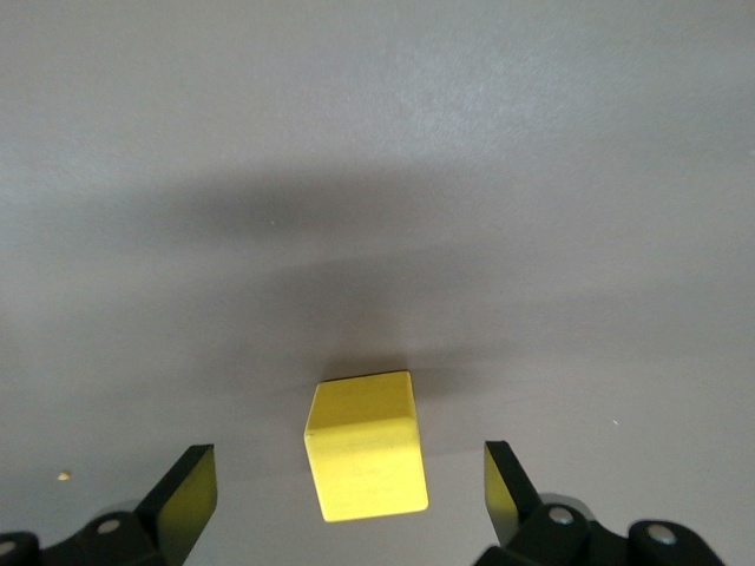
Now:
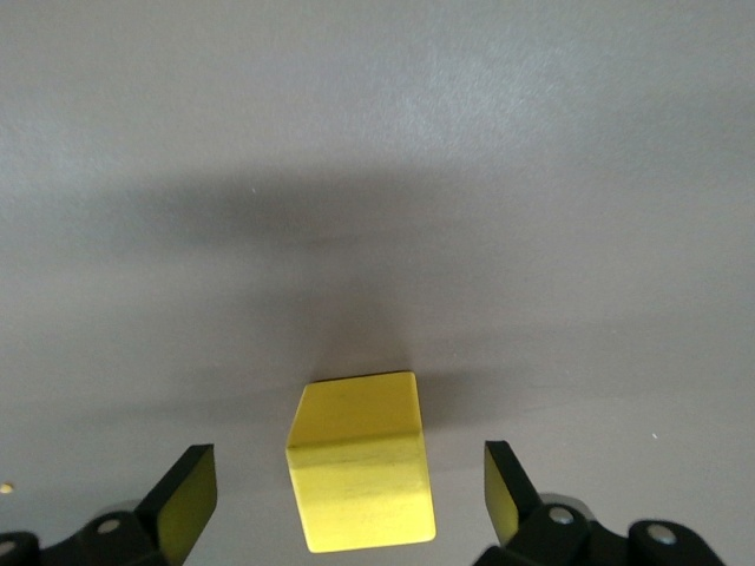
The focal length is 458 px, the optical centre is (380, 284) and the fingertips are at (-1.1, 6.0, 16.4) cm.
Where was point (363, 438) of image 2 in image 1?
[368, 426]
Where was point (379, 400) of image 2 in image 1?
[380, 395]
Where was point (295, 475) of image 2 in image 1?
[312, 457]
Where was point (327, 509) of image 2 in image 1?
[339, 485]
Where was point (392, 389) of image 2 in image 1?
[391, 387]
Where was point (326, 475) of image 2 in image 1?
[337, 457]
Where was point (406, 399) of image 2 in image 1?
[403, 395]
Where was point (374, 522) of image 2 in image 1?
[377, 496]
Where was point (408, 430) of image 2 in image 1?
[405, 421]
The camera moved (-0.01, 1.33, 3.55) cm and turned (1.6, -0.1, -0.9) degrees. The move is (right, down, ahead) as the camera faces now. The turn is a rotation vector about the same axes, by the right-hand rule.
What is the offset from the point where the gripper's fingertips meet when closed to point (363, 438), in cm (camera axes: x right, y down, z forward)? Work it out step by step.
Match in image 1: (368, 426)
Lens distortion: small
Without the rotation = (368, 426) rotated by (-1.6, 0.1, 0.9) degrees = (366, 440)
Shift in x = 366 − 363 = 3 px, too small to triangulate
Estimated depth ≈ 16.3 cm
Right of the camera = (x − centre x) × depth ÷ focal length = (363 − 380) × 16.3 ÷ 458 = -0.6 cm
Down from the camera = (y − centre y) × depth ÷ focal length = (438 − 284) × 16.3 ÷ 458 = 5.5 cm
From the fingertips = (right, down, depth) − fingertips = (-0.6, 5.5, 16.3) − (-1.1, 6.0, 16.4) = (0.5, -0.5, -0.1) cm
Would closing now pinch that exact spot? yes
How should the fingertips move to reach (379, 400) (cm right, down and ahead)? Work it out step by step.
Match in image 1: (380, 395)
Lens distortion: small
Without the rotation = (380, 395) rotated by (-1.6, 0.1, 0.9) degrees = (379, 409)
Shift in y = 409 − 400 = 9 px, too small to triangulate
Estimated depth ≈ 18.4 cm
Right of the camera = (x − centre x) × depth ÷ focal length = (379 − 380) × 18.4 ÷ 458 = 0.0 cm
Down from the camera = (y − centre y) × depth ÷ focal length = (400 − 284) × 18.4 ÷ 458 = 4.7 cm
From the fingertips = (right, down, depth) − fingertips = (0.0, 4.7, 18.4) − (-1.1, 6.0, 16.4) = (1.1, -1.3, 2.0) cm
Would closing now pinch that exact spot? no
